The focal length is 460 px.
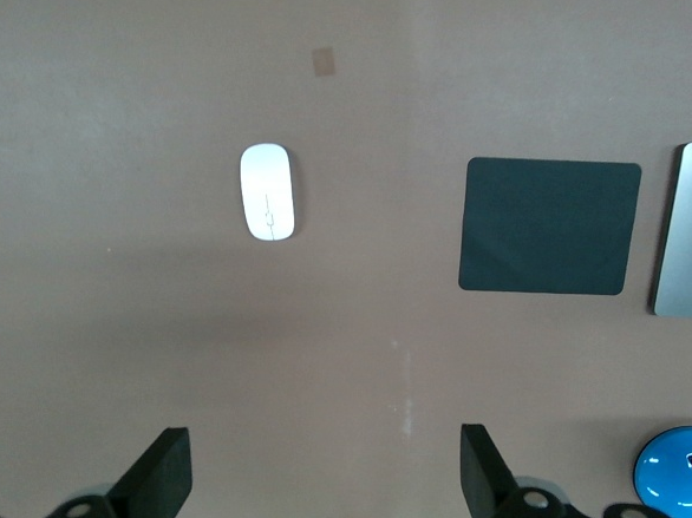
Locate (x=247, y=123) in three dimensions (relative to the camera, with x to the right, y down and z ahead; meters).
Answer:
(-0.114, -0.157, 0.531)

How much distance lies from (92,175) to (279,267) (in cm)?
24.7

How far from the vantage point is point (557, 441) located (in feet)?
2.024

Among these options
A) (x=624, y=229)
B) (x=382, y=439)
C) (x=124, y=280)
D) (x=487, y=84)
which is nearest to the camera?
(x=487, y=84)

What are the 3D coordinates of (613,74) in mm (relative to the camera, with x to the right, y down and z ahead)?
(300, -207, 503)

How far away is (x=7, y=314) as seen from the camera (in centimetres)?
59.9

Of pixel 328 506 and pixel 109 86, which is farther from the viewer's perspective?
pixel 328 506

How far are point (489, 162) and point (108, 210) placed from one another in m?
0.462

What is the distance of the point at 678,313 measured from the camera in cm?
56.4

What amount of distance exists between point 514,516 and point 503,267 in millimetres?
492

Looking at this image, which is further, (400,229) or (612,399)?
(612,399)

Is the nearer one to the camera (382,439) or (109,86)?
(109,86)

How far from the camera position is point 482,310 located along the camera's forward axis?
575mm

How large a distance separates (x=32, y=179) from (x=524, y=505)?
25.03 inches

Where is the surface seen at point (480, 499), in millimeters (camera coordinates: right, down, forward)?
(37, 66, 124)

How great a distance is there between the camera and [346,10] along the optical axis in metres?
0.498

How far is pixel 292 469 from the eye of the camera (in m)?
0.641

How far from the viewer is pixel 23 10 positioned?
0.510m

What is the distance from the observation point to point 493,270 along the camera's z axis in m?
0.562

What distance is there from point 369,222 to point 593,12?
336 millimetres

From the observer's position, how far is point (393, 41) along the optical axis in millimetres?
504

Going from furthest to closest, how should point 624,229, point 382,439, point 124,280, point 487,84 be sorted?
point 382,439 > point 124,280 > point 624,229 > point 487,84

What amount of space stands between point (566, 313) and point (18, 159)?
0.696 m
